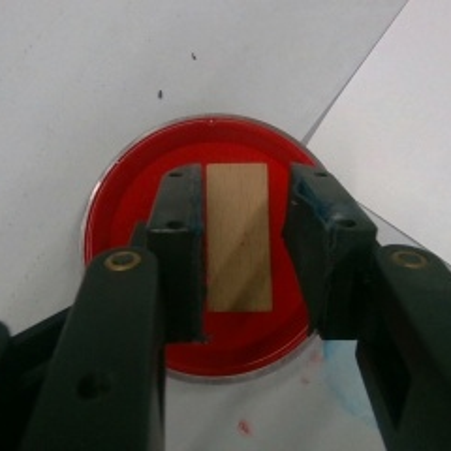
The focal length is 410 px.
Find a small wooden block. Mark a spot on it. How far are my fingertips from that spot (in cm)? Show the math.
Where the fingertips would meet: at (241, 208), depth ≈ 10.8 cm
Small wooden block: at (239, 232), depth ≈ 10.2 cm
Ahead = object depth - fingertip depth = 10.2 - 10.8 = -0.6 cm
Right of the fingertips ≈ -0.1 cm
Down from the fingertips ≈ 0.6 cm
Distance = √(ahead² + right² + down²) = √((-0.6)² + (-0.1)² + 0.6²) = 0.9 cm
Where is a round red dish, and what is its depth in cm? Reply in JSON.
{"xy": [252, 339], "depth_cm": 11.7}
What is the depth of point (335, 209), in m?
0.084
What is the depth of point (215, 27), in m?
0.145
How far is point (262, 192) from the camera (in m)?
0.102
